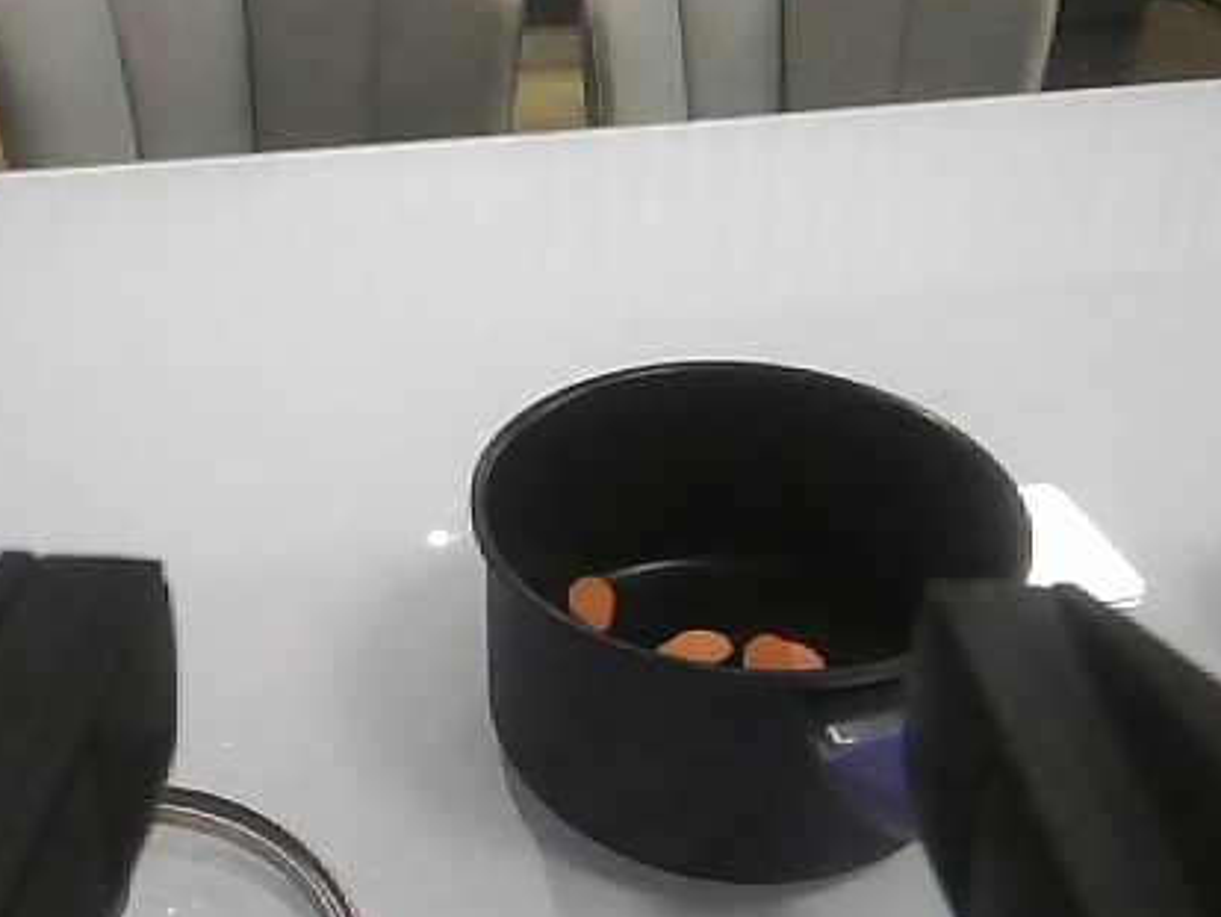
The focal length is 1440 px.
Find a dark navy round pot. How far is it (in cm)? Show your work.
Location: (753, 499)
Edges: (750, 364), (750, 880)
Span in pixels = 880 - 364 = 516 px
Actual span ~ 17.6 cm
Distance = focal length * actual span / span in pixels = 1440 * 17.6 / 516 = 49.1 cm
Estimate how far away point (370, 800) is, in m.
0.454
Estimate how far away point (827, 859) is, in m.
0.418
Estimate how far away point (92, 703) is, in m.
0.090
